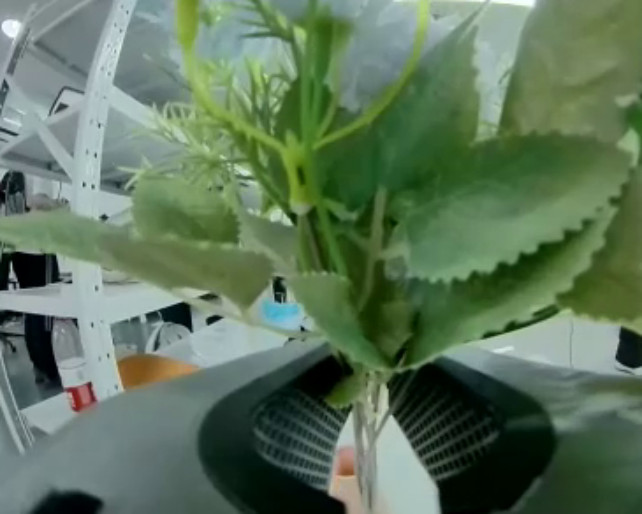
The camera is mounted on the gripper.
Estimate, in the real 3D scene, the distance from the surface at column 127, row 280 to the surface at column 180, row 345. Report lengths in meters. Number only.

0.700

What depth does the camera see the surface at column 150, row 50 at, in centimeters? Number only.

73.3

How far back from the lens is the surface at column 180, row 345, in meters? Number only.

1.317

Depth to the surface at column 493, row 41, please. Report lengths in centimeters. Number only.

158.2

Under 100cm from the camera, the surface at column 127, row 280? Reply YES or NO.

YES

